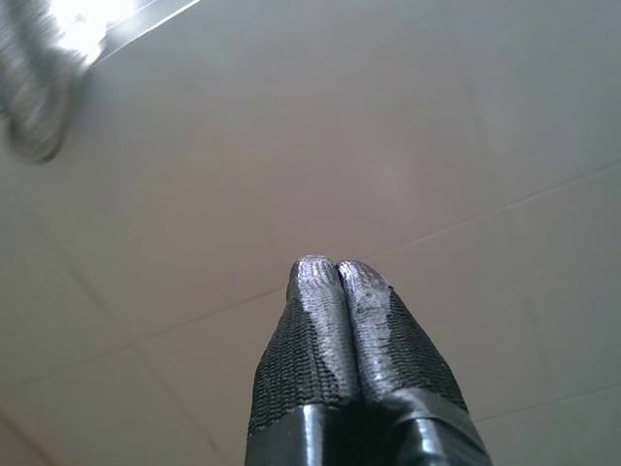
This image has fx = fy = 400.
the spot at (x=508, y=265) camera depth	367 millimeters
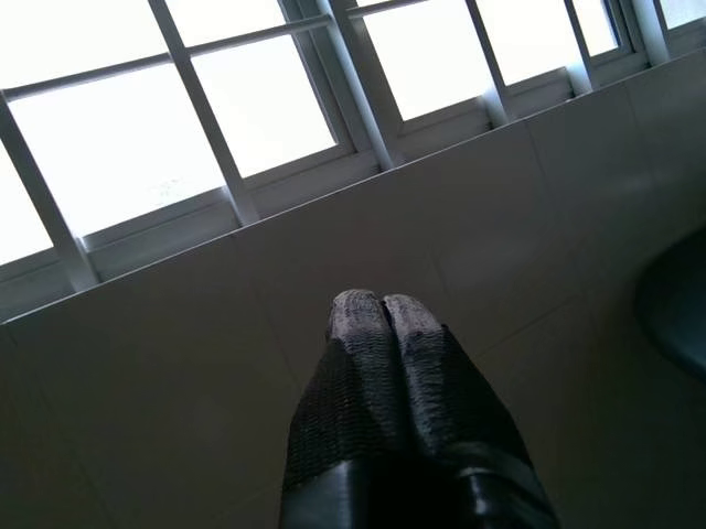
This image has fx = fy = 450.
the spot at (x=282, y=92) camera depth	552 millimeters
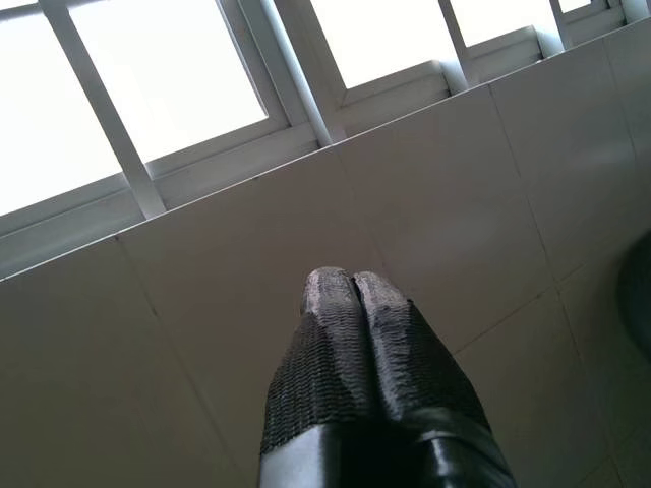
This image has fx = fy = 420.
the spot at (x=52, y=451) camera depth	297 millimeters
